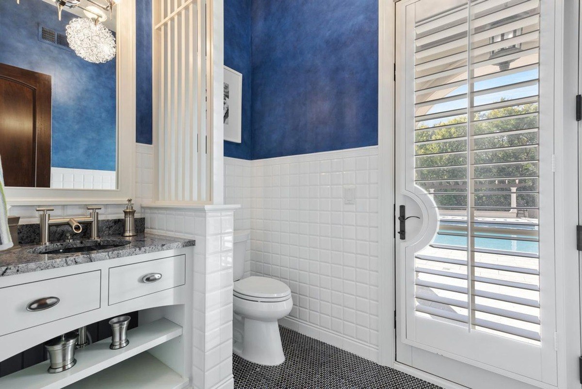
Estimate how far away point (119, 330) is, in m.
1.30
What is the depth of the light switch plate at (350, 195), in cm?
195.7
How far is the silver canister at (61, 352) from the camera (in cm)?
114.6
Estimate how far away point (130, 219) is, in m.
1.65
